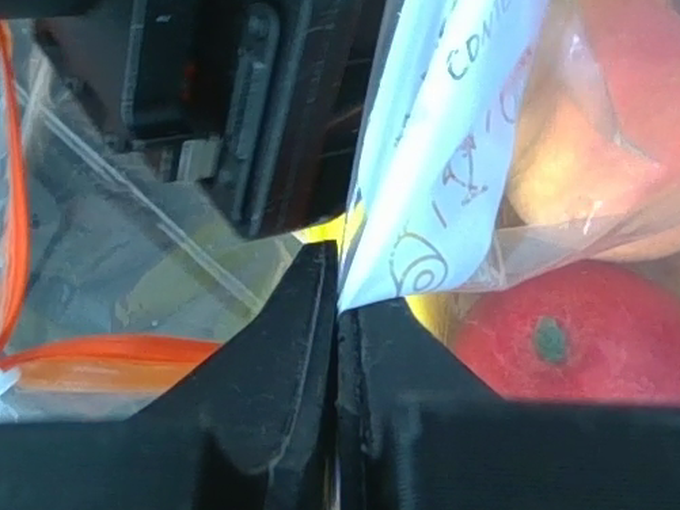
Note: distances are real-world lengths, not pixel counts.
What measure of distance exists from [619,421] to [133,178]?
323 mm

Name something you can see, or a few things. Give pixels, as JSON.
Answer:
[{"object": "red apple", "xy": [591, 337]}, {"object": "white label", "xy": [458, 48]}]

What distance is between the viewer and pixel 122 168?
0.344 m

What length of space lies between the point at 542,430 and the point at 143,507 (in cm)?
1.5

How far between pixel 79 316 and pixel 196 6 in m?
0.250

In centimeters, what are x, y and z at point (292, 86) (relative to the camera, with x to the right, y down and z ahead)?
(-0.7, -2.7, 13.6)

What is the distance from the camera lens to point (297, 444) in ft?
0.237

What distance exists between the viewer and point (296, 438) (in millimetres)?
73

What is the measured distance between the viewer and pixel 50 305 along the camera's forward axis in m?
0.370

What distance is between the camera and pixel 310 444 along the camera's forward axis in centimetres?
7.6

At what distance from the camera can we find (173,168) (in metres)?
0.154

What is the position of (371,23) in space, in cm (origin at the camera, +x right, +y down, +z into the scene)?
(0.5, -3.9, 14.6)

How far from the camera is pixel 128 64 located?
0.465 ft

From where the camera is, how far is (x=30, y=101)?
0.352 metres
